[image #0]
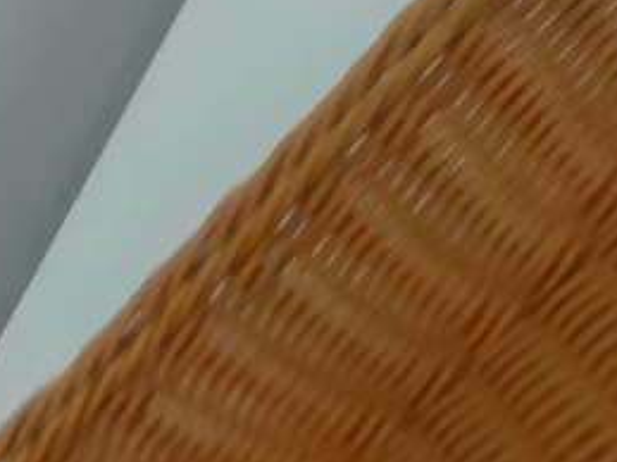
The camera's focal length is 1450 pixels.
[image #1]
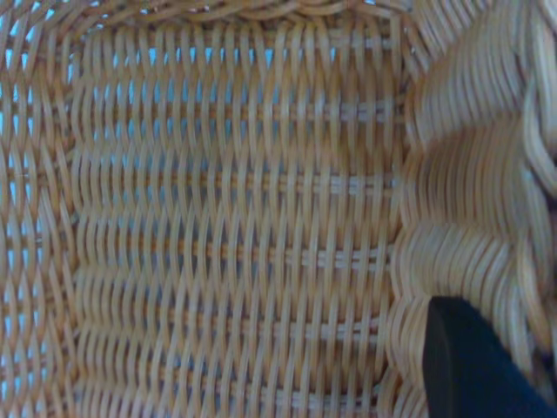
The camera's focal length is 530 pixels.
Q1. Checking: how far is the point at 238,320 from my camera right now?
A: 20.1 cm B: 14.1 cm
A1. A

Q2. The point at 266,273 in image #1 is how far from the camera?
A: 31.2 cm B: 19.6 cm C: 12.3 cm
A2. B

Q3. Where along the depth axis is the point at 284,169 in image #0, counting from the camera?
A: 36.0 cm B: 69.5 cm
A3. A

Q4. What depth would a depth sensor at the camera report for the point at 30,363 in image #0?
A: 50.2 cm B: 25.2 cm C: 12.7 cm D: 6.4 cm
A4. A

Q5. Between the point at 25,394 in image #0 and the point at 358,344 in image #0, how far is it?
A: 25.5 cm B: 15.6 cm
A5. B

